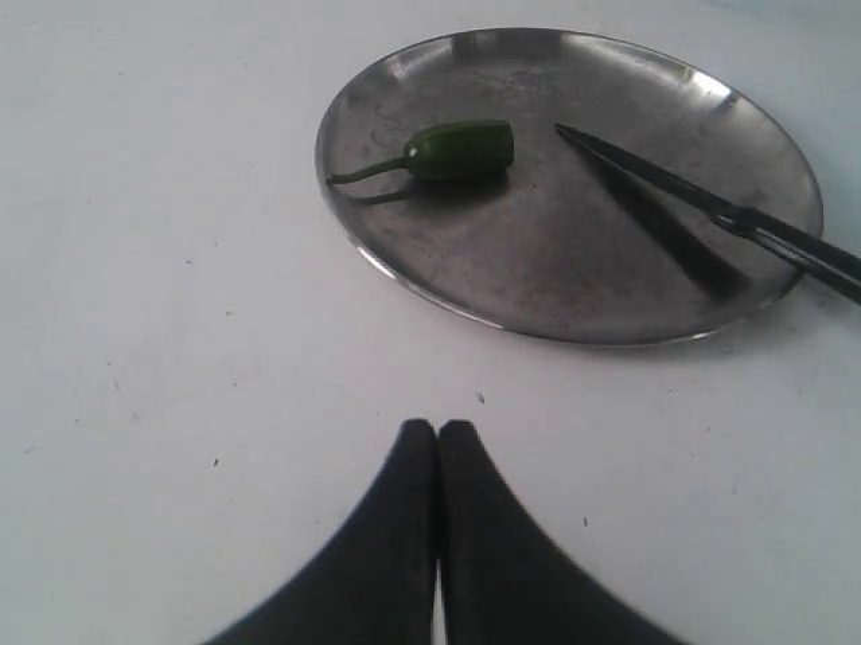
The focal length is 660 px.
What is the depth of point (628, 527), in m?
0.218
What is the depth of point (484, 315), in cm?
27.5
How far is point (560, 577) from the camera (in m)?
0.071
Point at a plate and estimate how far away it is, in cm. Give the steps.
Position in the image: (565, 269)
Endpoints: (314, 146), (822, 227)
Apparent size = √((822 − 314)² + (227 − 146)²) = 514 px
Physical size ≈ 25.3 cm
Distance from the camera = focal length × physical size ÷ apparent size = 660 × 25.3 ÷ 514 = 32.5 cm
